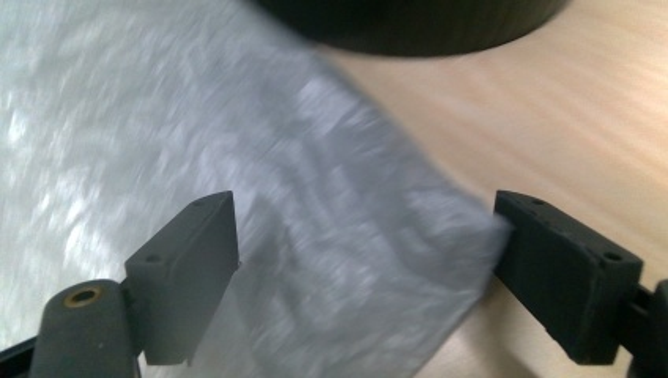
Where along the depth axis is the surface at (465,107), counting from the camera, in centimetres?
14.8 centimetres

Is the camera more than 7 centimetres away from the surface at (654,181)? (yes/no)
yes

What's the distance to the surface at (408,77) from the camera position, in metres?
0.159 metres

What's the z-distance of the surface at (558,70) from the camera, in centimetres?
15.5 centimetres

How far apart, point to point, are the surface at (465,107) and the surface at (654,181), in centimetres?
7.3 centimetres

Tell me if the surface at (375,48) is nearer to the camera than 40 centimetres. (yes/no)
yes

